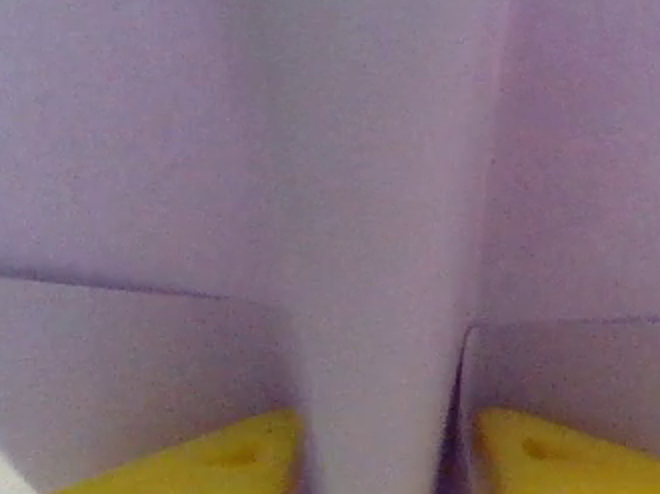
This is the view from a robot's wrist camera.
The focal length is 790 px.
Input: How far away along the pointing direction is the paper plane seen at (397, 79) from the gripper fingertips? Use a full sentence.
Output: Looking down the gripper's axis, the fingertips are behind the paper plane seen at (397, 79) by 0.017 meters.
